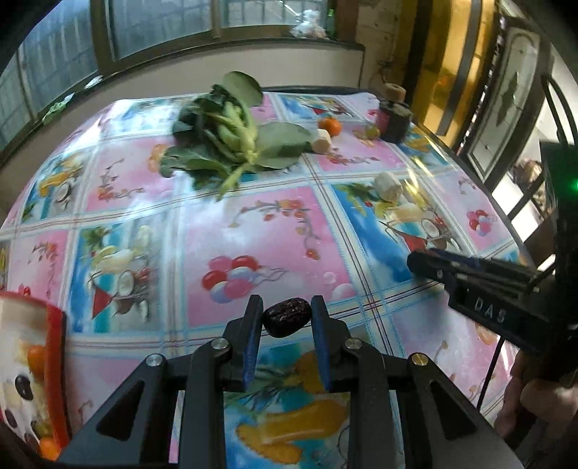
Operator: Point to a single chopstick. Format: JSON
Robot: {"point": null}
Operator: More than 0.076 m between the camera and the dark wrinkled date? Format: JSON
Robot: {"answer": true}
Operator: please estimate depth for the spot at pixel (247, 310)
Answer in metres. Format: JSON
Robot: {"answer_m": 0.103}
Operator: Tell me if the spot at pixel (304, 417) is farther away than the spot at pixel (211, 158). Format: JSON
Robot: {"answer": false}
